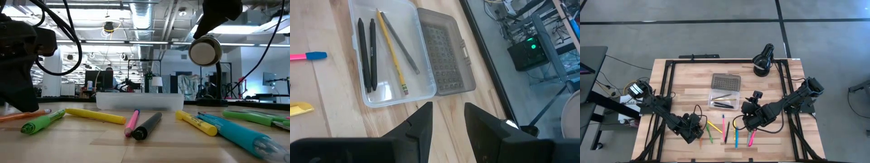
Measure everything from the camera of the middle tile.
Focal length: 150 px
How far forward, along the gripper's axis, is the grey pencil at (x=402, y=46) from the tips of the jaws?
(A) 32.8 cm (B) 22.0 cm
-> (B) 22.0 cm
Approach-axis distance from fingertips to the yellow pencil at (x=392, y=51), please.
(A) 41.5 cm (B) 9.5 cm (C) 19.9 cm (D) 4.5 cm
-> (C) 19.9 cm
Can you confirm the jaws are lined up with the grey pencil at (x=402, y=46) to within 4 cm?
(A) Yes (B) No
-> (B) No
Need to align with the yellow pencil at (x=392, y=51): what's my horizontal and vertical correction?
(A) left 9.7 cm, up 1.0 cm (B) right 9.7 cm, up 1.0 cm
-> (A) left 9.7 cm, up 1.0 cm
